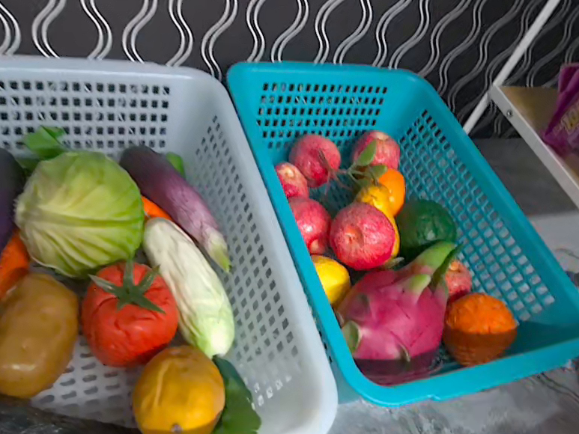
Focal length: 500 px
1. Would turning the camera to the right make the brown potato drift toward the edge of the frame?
yes
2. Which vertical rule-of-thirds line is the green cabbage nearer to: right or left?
left
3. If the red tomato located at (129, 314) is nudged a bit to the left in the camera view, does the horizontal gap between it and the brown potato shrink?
yes
